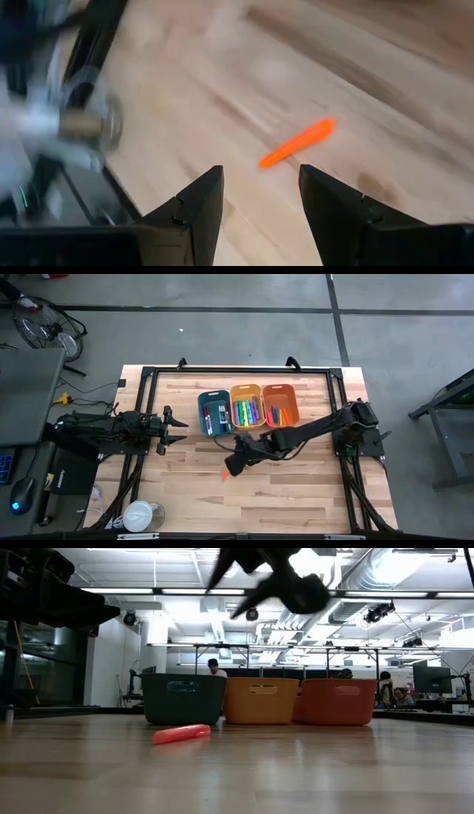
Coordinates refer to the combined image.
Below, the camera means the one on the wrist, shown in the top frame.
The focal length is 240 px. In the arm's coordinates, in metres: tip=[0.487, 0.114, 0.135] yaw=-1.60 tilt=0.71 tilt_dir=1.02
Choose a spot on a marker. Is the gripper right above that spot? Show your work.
Marker: pixel (297, 143)
Going straight down, the gripper lands at: (339, 151)
Error right in the image: about -0.038 m
Error up in the image: about 0.007 m
Image right, in the arm's axes = (cos(yaw), sin(yaw)) = (cos(-1.60), sin(-1.60)) = (-0.029, -1.000)
Image up, in the arm's axes = (-sin(yaw), cos(yaw)) = (1.000, -0.029)
Move = error right * image right + error up * image up = -0.038 * (-0.029, -1.000) + 0.007 * (1.000, -0.029) = (0.008, 0.038) m
Target = tip + move = (0.487, 0.114) + (0.008, 0.038) = (0.495, 0.152) m
Length of the move = sqrt(0.008^2 + 0.038^2) = 0.039 m
Lined up (within 0.02 m)? 0.039 >= 0.02, so no
